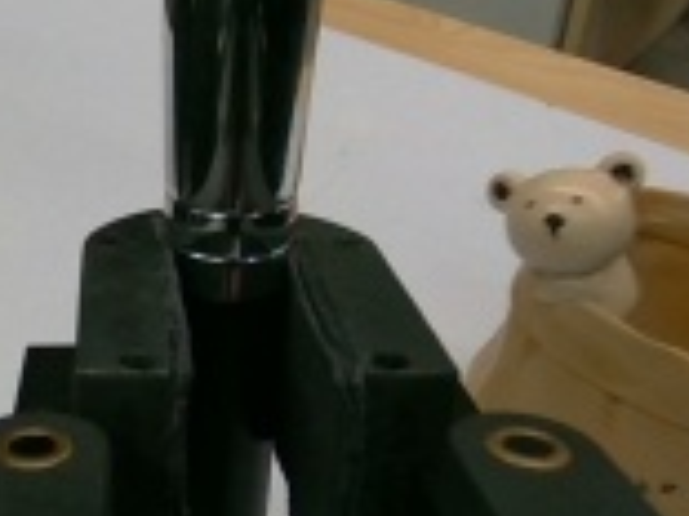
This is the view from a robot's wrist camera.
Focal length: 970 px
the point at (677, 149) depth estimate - 48.8 centimetres.
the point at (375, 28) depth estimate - 57.0 centimetres.
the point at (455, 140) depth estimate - 44.5 centimetres.
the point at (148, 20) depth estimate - 52.1 centimetres.
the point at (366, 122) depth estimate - 45.1 centimetres.
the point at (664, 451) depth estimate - 24.5 centimetres.
